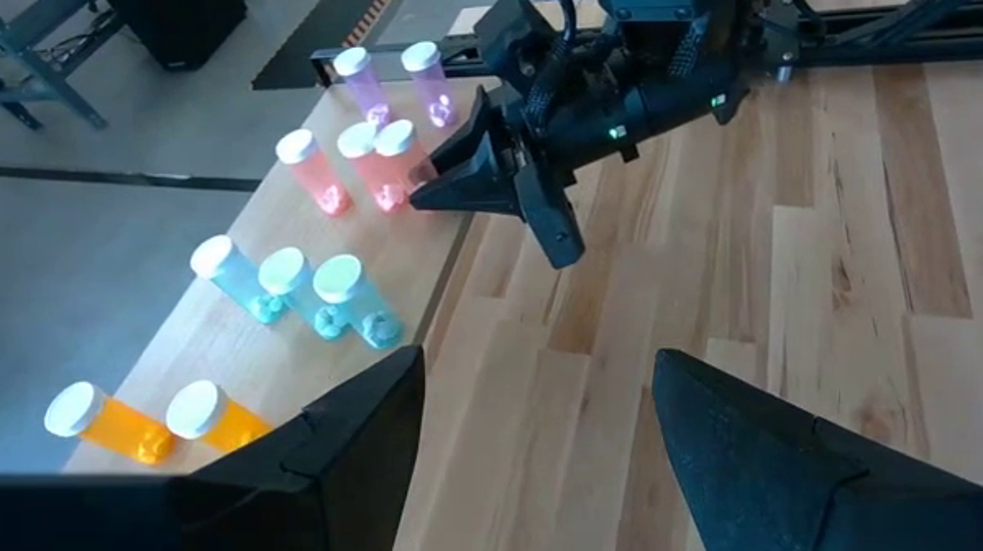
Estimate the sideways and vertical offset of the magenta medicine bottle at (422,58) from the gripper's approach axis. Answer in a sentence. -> In gripper coordinates, pointing the fingers straight at the magenta medicine bottle at (422,58) calls for a shift of 6.7 centimeters left and 7.6 centimeters up.
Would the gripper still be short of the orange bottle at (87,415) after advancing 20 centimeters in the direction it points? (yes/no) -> no
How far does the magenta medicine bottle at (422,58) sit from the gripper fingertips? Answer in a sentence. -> The distance from the fingertips to the magenta medicine bottle at (422,58) is 32.6 centimeters.
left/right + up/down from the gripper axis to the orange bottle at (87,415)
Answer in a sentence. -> The sideways and vertical offset from the gripper's axis to the orange bottle at (87,415) is 21.5 centimeters left and 9.6 centimeters down.
